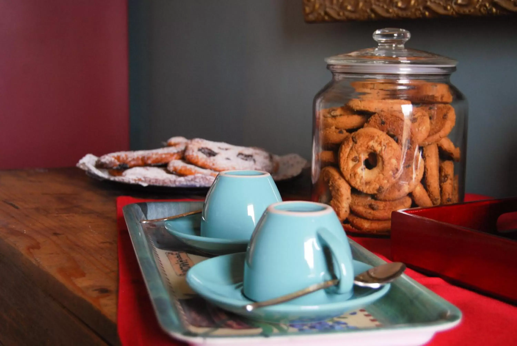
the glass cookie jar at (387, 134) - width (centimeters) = 15.2
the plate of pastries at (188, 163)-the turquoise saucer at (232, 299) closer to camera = turquoise saucer
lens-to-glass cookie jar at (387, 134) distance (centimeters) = 77.6
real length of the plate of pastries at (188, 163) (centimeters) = 31.4
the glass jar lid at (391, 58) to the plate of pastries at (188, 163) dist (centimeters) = 38.4
